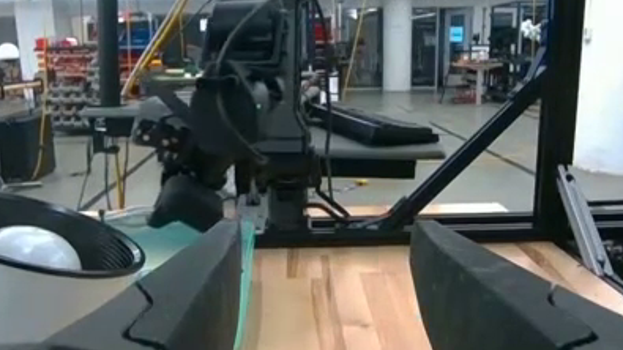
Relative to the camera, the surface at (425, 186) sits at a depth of 69.3 cm.
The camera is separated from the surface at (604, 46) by 328.0 cm.
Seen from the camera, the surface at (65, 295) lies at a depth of 20.3 cm.
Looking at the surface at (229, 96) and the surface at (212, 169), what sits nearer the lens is the surface at (229, 96).
